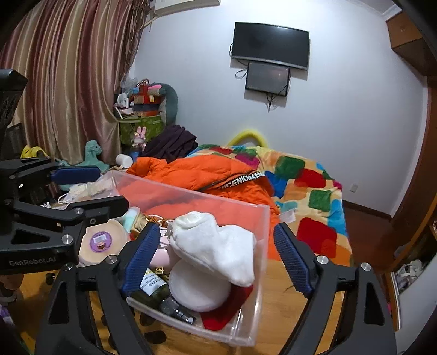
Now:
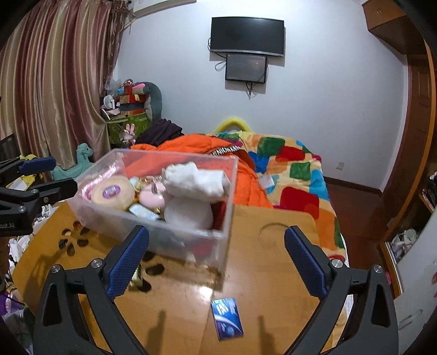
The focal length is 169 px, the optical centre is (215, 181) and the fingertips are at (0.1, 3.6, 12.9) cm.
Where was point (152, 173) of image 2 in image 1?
[157, 204]
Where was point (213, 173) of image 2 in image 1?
[239, 240]
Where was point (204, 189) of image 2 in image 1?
[227, 273]
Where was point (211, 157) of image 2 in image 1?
[234, 201]
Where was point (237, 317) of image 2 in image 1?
out of view
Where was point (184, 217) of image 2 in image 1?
[194, 289]
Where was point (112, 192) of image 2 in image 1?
[102, 244]
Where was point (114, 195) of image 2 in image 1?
[103, 248]
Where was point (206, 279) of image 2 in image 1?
[215, 353]
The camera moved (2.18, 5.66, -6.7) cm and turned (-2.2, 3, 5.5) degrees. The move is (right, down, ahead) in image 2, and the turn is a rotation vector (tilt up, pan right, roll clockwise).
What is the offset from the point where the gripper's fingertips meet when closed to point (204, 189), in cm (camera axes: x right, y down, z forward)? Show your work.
In image 1: (227, 273)
Lens distortion: too large to triangulate
Depth by eye ≈ 18.5 cm
Right of the camera = (x − centre x) × depth ÷ focal length = (204 − 215) × 18.5 ÷ 169 = -1.2 cm
Down from the camera = (y − centre y) × depth ÷ focal length = (189 − 181) × 18.5 ÷ 169 = 0.9 cm
From the fingertips = (right, down, depth) − fingertips = (-1.2, 0.9, 18.5) − (0.1, 3.6, 12.9) = (-1.3, -2.7, 5.6) cm
Between the fingers? no
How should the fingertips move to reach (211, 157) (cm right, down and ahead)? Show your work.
In image 1: (234, 201)
Lens distortion: small
With the camera's turn undone = (234, 201) rotated by (2.2, -3, -5.5) degrees = (227, 193)
Shift in y = 193 − 157 = 36 px
Pixels from centre = 193 − 181 = 12 px
Depth = (focal length × move down − pixels from centre × move ahead) ÷ shift = (169 × 5.66 − 12 × (-6.7)) ÷ 36 = (956.54 − (-80.4)) ÷ 36 = 1036.94 ÷ 36 = 28.8 cm
Right of the camera = (x − centre x) × depth ÷ focal length = (211 − 215) × 28.8 ÷ 169 = -0.7 cm
Down from the camera = (y − centre y) × depth ÷ focal length = (157 − 181) × 28.8 ÷ 169 = -4.1 cm
From the fingertips = (right, down, depth) − fingertips = (-0.7, -4.1, 28.8) − (0.1, 3.6, 12.9) = (-0.8, -7.7, 15.9) cm
Between the fingers? no
